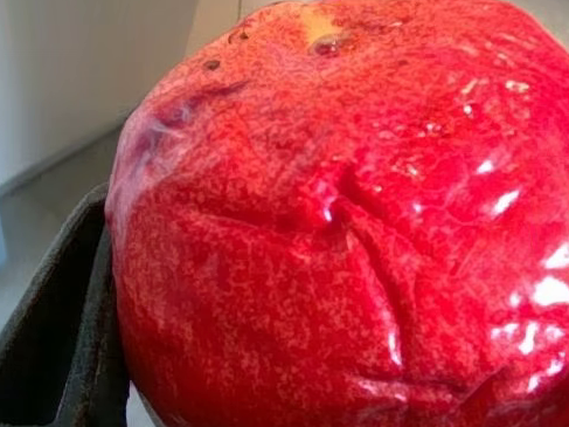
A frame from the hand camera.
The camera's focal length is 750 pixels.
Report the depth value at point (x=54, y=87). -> 1.16 m
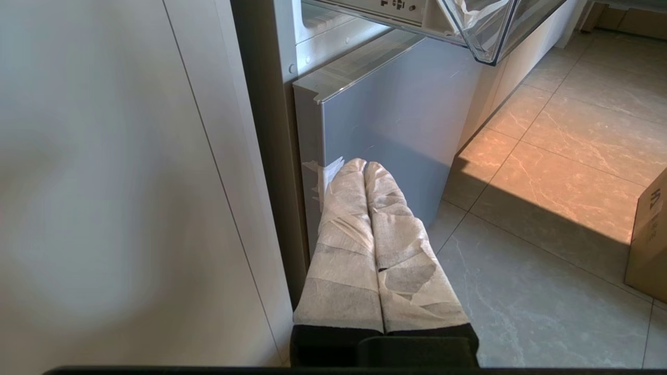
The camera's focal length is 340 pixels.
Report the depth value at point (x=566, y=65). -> 2.03 m
